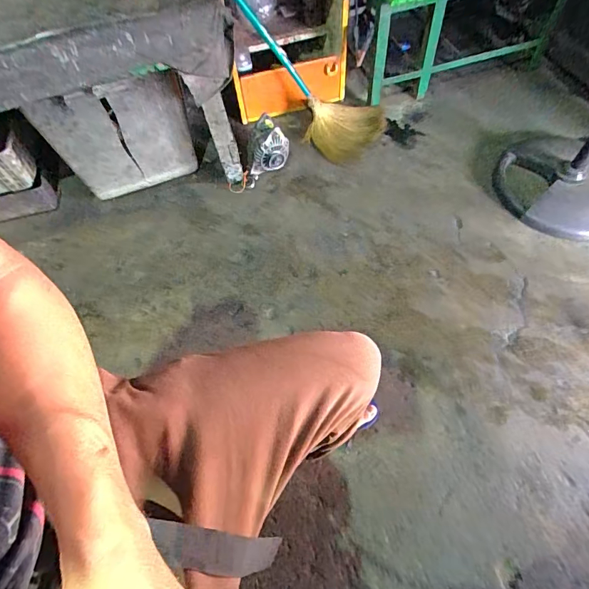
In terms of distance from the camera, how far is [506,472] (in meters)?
0.918

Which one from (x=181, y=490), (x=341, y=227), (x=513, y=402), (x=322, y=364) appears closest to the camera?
(x=181, y=490)

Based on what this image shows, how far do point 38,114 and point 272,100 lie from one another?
0.817m

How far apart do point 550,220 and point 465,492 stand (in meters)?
0.822

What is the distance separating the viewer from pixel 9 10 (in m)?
1.029

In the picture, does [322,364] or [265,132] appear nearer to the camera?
[322,364]

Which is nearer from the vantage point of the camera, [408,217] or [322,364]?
[322,364]

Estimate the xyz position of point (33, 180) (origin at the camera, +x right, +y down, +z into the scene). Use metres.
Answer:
(-0.887, -0.391, 1.331)

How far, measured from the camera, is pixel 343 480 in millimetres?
921

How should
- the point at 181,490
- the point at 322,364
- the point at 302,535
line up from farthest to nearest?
the point at 302,535, the point at 322,364, the point at 181,490

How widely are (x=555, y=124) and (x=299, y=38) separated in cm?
99.7

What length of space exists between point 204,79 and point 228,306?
0.621 metres

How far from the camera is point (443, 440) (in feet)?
3.129

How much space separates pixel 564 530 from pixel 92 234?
151.8cm

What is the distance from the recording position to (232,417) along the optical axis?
43.1cm

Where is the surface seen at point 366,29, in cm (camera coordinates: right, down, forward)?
(24.9, -91.8, 134.9)

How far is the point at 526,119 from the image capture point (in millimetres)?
1436

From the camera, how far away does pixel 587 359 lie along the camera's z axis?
40.68 inches

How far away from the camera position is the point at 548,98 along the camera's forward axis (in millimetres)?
1441

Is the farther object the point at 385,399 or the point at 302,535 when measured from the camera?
the point at 385,399

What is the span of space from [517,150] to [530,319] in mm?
631

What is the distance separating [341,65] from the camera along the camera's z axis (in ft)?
4.798

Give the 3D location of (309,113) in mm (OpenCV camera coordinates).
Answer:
(54, -688, 1491)
